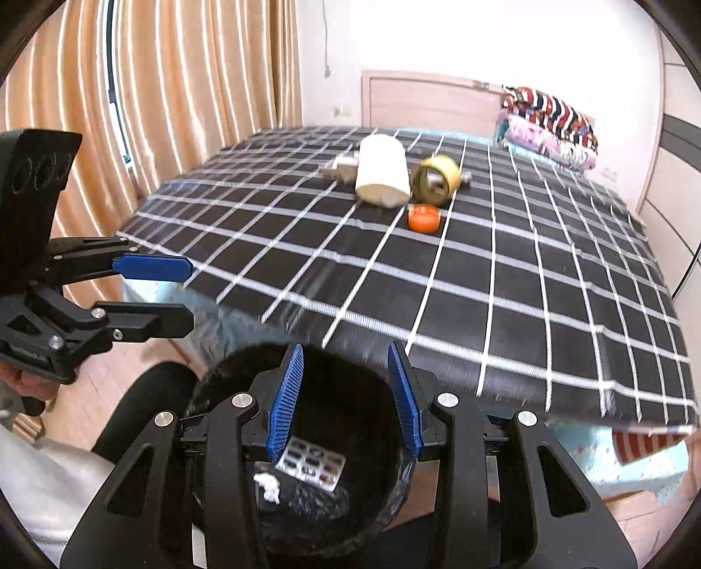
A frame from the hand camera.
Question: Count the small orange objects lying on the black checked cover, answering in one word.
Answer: One

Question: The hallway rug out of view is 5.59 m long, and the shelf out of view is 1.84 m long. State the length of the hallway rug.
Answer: 5.59 m

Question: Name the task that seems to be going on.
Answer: Putting rubbish into a bin

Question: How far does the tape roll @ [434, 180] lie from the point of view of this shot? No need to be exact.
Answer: 255 mm

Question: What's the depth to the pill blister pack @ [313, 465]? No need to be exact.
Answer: 322 mm

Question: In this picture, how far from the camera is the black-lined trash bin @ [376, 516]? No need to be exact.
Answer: 162 mm

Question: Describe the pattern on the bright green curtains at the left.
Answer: The curtains are not green; they are peach-gold with pale vertical stripes.

